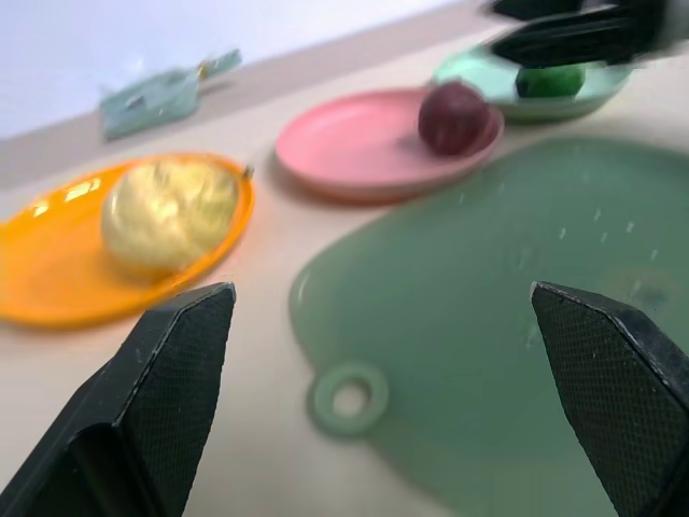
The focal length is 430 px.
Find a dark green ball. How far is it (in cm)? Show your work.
Location: (548, 80)
Edges: (516, 83), (583, 81)
Apparent size = sqrt((583 - 516)^2 + (83 - 81)^2) = 67 px
Physical size ≈ 5.7 cm
Depth = focal length * physical size / apparent size = 430 * 5.7 / 67 = 36.6 cm
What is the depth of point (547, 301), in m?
0.096
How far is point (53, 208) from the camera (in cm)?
34.6
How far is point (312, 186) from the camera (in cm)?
33.1
